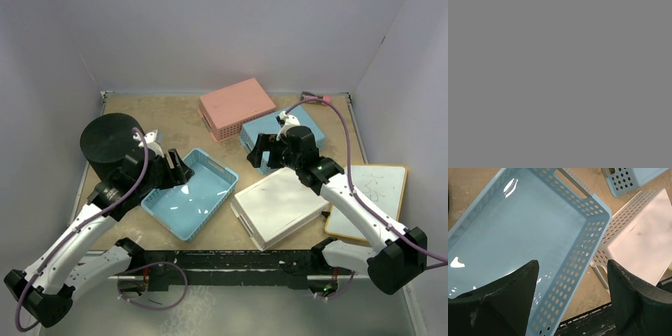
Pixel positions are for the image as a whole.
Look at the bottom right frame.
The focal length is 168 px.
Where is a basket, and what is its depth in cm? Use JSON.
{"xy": [516, 238], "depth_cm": 32.6}
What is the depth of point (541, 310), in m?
0.334
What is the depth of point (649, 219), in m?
0.422
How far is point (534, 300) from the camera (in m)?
0.347
